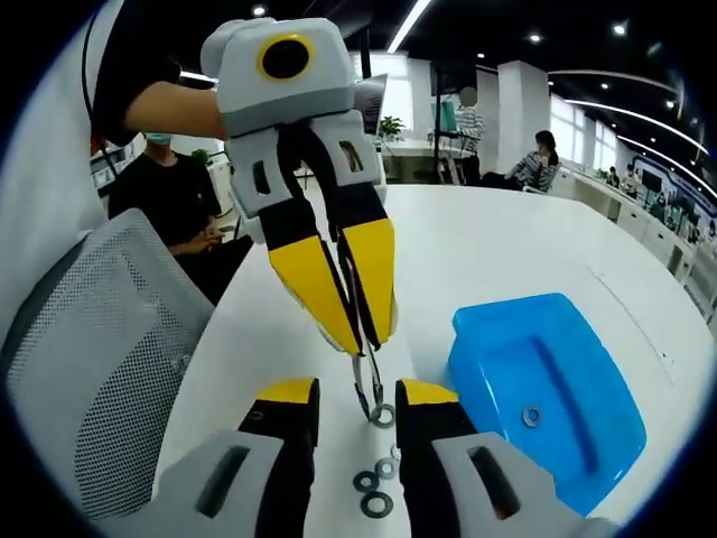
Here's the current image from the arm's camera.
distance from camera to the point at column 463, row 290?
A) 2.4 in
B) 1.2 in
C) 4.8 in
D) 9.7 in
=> D
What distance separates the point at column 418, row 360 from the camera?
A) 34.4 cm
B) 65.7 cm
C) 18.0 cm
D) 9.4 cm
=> C
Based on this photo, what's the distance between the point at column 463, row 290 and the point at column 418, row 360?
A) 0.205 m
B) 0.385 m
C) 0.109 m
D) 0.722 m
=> C
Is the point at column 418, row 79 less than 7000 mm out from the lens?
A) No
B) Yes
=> B
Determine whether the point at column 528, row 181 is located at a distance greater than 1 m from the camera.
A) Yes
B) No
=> A
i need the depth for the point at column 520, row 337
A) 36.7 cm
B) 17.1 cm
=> B
